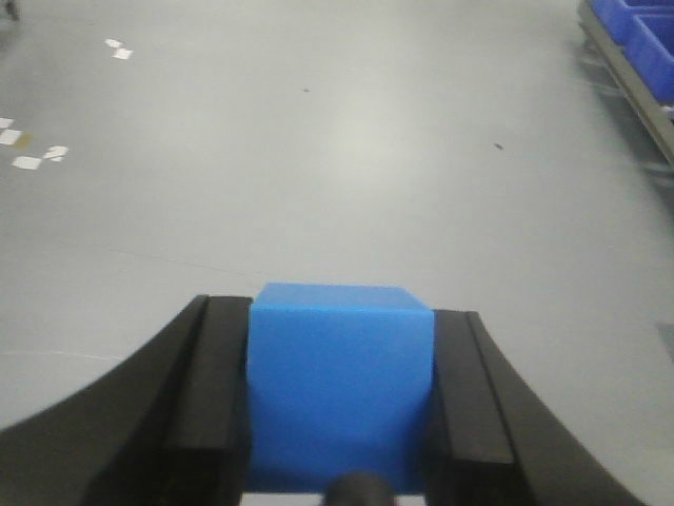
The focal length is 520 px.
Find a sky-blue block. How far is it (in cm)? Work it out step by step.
Pixel: (340, 355)
Endpoints: (249, 386), (429, 392)
Span in pixels = sqrt((429 - 249)^2 + (392 - 386)^2) = 180 px
Actual span: about 3.2 cm
Depth = focal length * actual span / span in pixels = 520 * 3.2 / 180 = 9.2 cm
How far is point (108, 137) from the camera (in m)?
1.683
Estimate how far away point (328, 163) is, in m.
1.695
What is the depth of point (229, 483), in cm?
7.8
